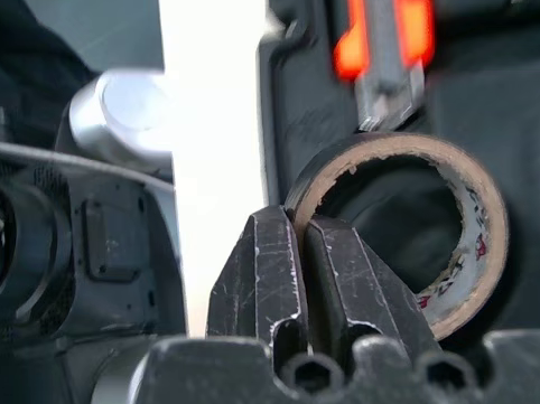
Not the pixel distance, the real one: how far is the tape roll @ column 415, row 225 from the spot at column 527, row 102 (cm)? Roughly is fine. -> approx. 4 centimeters
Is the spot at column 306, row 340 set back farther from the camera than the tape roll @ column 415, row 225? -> nope
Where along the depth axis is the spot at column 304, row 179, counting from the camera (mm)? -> approx. 102 millimeters
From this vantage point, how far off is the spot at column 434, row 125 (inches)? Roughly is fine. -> approx. 5 inches
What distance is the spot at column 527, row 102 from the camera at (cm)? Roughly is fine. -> approx. 11 centimeters
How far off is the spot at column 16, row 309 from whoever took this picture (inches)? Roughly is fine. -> approx. 10 inches
